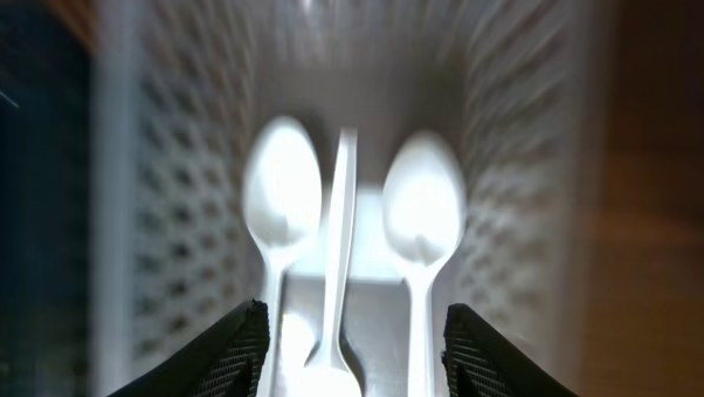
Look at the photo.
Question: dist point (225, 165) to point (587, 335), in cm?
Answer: About 19.9 centimeters.

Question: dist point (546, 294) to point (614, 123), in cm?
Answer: About 8.8 centimeters.

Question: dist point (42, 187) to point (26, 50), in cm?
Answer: About 7.4 centimeters.

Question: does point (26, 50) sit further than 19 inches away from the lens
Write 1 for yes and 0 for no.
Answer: 0

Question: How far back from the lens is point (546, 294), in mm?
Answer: About 186 millimeters.

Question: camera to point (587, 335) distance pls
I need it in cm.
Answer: About 18.5 centimeters.

